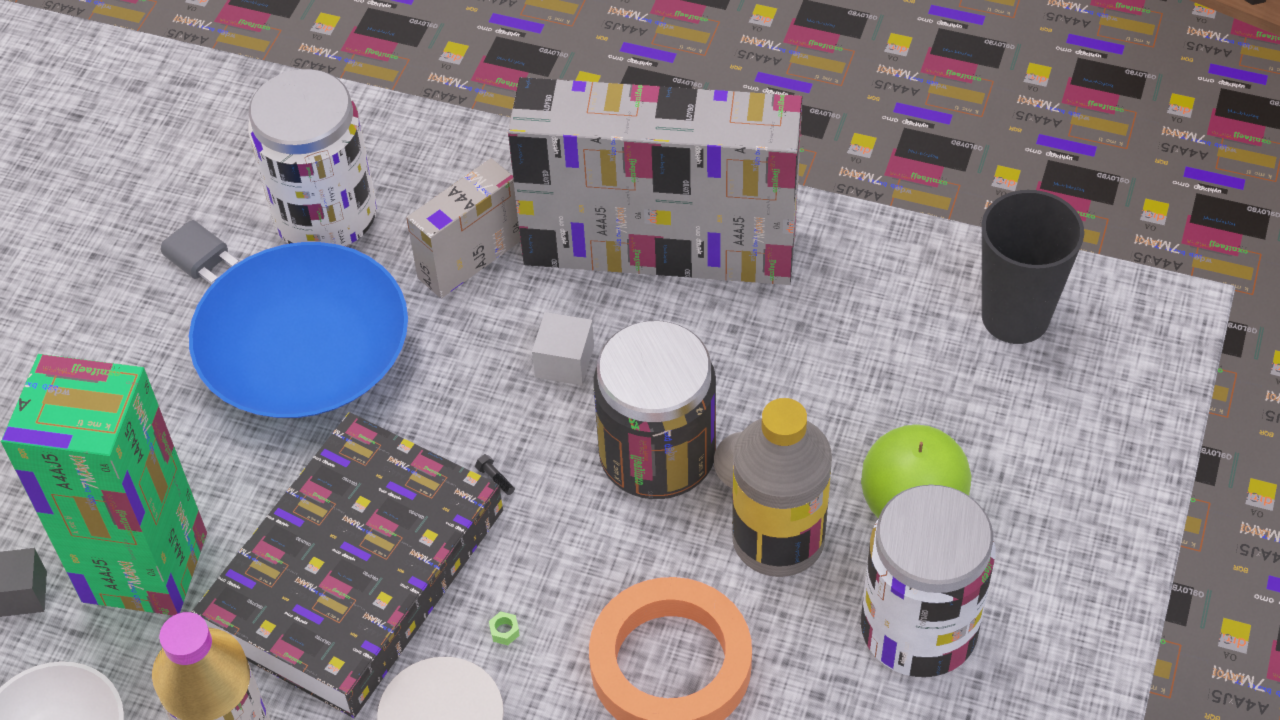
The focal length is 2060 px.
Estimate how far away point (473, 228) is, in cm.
159.8
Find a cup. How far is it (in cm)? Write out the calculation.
Position in the image: (1031, 241)
Opposite edges: (1033, 190), (1033, 340)
Apparent size = 340 − 190 = 150 px
True size ≈ 11.7 cm
Distance from the camera = focal length × true size ÷ apparent size = 2060 × 11.7 ÷ 150 = 160.7 cm
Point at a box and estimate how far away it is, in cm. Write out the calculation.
Position in the image: (106, 483)
Opposite edges: (36, 511), (178, 457)
Apparent size = √((178 − 36)² + (511 − 457)²) = 152 px
True size ≈ 10.0 cm
Distance from the camera = focal length × true size ÷ apparent size = 2060 × 10.0 ÷ 152 = 135.5 cm
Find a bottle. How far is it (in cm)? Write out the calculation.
Position in the image: (204, 673)
Opposite edges: (153, 666), (249, 666)
Apparent size = 249 − 153 = 96 px
True size ≈ 6.0 cm
Distance from the camera = focal length × true size ÷ apparent size = 2060 × 6.0 ÷ 96 = 128.8 cm
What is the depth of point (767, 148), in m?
1.499
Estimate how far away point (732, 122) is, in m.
1.515
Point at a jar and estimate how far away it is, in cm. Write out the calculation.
Position in the image: (655, 409)
Opposite edges: (654, 321), (654, 498)
Apparent size = 498 − 321 = 177 px
True size ≈ 13.2 cm
Distance from the camera = focal length × true size ÷ apparent size = 2060 × 13.2 ÷ 177 = 153.6 cm
